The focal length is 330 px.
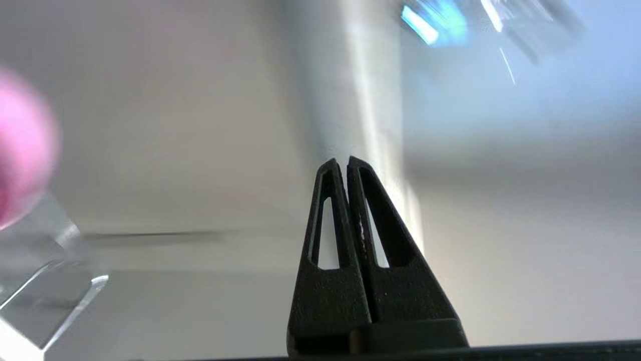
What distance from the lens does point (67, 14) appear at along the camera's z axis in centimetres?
26.9

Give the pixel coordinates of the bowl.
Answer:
(20, 150)

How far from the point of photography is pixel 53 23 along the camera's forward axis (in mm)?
274

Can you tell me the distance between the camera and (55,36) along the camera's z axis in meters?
0.280

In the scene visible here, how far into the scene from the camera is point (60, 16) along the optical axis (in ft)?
0.887
